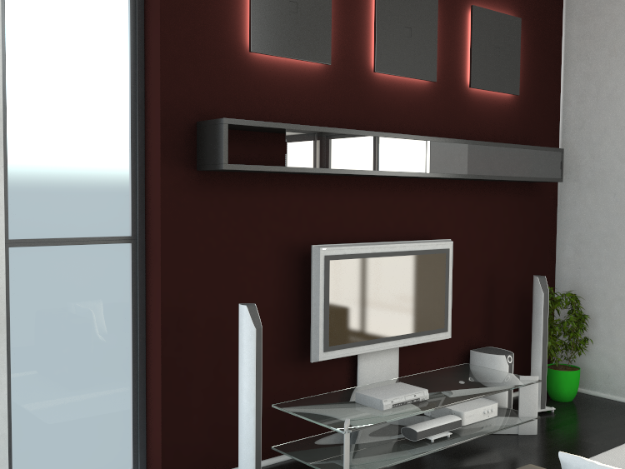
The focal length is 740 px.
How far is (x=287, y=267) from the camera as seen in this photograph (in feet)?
16.7

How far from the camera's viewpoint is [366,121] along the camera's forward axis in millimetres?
5484

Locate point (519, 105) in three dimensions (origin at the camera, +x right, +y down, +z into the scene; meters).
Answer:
(1.87, -1.17, 6.68)

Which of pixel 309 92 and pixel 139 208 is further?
pixel 309 92

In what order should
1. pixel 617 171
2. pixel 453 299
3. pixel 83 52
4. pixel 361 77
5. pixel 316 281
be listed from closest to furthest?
1. pixel 83 52
2. pixel 316 281
3. pixel 361 77
4. pixel 453 299
5. pixel 617 171

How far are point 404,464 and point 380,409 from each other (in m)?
0.51

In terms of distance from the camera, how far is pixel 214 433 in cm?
476

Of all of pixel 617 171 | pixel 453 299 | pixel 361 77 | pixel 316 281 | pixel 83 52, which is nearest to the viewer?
pixel 83 52

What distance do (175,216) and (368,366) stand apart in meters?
1.95

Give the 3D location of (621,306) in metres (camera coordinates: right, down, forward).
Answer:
(2.80, 0.65, 6.66)

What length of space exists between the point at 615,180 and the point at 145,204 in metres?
4.33

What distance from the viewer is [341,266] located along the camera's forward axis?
5.13 meters

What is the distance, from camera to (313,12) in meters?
5.06

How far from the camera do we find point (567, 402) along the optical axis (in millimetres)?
6600

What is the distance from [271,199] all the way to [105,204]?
109 cm

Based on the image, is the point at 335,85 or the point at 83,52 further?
the point at 335,85

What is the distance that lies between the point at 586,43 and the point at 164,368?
4916 mm

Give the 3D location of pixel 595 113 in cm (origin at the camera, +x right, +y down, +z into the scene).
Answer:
(261, -112, 681)

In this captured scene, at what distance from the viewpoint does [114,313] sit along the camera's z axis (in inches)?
178

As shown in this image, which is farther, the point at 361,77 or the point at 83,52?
the point at 361,77

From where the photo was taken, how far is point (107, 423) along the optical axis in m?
4.53

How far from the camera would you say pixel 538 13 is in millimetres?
6795

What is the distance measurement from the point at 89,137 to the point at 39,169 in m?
0.35
